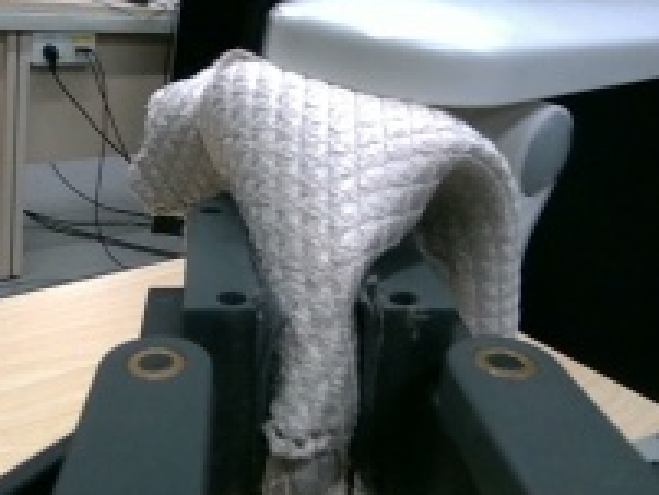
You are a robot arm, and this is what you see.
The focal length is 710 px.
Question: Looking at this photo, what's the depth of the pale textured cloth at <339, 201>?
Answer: 3.4 in

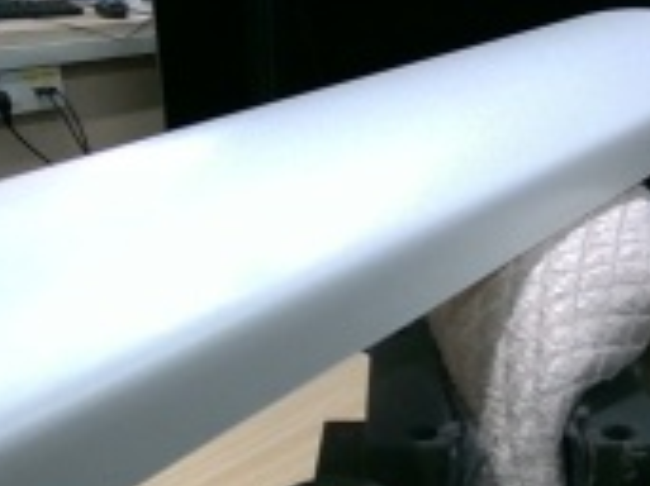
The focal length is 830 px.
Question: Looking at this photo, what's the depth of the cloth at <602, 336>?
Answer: 3.4 in

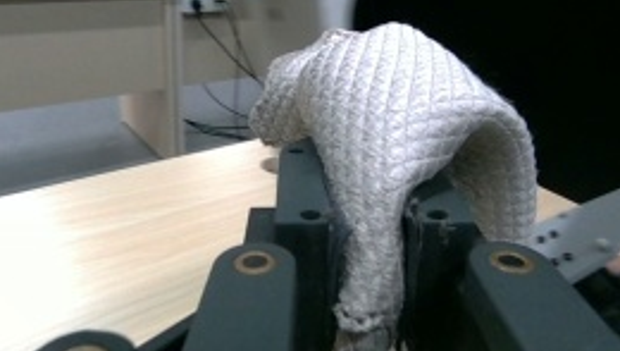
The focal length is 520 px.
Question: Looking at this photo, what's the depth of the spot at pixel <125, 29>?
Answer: 65.2 in

